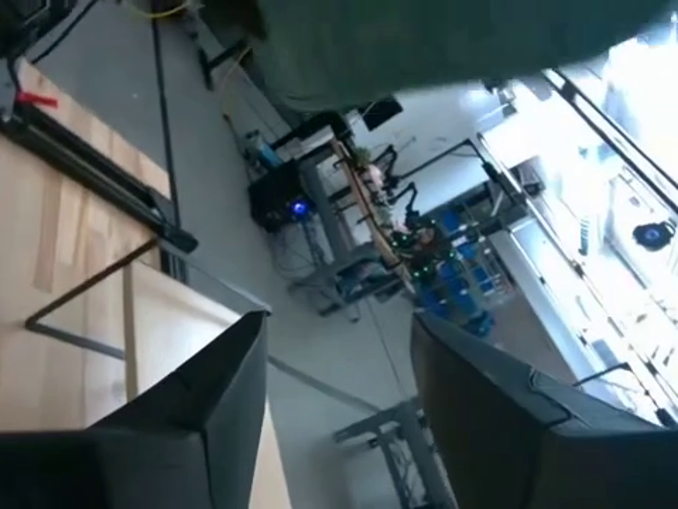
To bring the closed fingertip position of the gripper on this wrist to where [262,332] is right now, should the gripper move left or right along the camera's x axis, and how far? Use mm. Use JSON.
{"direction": "left", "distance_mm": 18}

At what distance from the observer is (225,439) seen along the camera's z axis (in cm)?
6.4

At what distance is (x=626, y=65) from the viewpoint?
2840mm

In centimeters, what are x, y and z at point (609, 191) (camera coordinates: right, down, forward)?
(260.3, -60.8, 460.2)

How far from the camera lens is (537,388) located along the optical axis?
7.3 centimetres

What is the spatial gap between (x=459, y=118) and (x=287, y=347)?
314.9 centimetres

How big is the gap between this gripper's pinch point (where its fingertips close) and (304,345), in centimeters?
321.8

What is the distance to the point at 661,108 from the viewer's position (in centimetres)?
271.3

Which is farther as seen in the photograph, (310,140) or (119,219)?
(310,140)

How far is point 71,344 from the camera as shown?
0.489 meters

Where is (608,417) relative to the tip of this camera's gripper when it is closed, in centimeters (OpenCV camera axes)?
(3.4, 0.5, -4.5)

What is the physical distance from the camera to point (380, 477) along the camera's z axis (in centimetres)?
330.1

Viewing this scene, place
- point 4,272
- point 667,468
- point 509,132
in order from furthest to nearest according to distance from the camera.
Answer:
1. point 509,132
2. point 4,272
3. point 667,468

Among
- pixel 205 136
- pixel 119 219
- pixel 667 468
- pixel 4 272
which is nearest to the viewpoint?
pixel 667 468

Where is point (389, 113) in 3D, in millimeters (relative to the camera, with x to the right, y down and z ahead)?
(434, -1237, 4077)

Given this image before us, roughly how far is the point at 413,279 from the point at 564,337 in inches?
64.77

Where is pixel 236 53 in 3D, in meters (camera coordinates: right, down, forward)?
(-1.046, -2.051, 4.598)

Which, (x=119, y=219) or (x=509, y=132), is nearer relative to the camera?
(x=119, y=219)

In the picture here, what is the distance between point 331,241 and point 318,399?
3.948 feet

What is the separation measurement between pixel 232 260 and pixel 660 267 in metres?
3.856

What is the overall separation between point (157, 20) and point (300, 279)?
8.415 ft

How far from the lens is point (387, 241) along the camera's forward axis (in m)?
3.624

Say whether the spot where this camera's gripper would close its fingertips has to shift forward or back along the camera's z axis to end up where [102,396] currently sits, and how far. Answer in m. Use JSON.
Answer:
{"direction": "forward", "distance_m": 0.385}

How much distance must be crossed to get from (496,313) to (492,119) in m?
1.989

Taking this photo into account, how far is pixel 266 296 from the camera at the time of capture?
312.9 centimetres

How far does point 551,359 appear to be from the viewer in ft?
14.773
